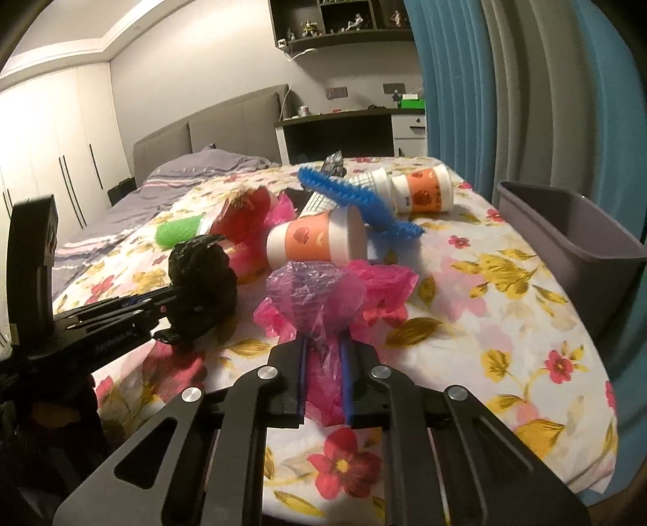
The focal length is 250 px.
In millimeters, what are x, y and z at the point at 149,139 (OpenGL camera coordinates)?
(-1767, 1291, -1874)

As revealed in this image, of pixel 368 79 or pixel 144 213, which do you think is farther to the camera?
pixel 368 79

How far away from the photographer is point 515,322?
6.01 inches

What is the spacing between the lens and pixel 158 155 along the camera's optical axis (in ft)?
6.150

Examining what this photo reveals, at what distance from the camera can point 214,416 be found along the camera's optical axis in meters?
0.060

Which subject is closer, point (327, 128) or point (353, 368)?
point (353, 368)

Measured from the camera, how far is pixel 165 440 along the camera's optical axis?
0.152ft

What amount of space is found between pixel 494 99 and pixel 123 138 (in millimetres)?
3390

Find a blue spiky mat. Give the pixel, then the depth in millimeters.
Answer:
(356, 198), 172 millimeters

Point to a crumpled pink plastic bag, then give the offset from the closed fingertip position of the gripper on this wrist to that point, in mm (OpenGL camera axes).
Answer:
[320, 295], offset (-2, 24, 30)

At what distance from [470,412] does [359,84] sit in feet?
6.959

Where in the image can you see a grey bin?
(574, 251)

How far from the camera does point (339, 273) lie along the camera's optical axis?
0.105m

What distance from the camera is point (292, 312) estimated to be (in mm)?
101

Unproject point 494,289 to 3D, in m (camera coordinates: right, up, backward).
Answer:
(0.157, -0.022, -0.187)

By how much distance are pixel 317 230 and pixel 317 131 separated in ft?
5.499

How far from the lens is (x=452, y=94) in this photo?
27.72 inches

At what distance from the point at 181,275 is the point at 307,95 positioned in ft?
6.692

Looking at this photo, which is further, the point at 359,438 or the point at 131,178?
the point at 131,178

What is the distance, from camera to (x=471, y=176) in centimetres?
71.0
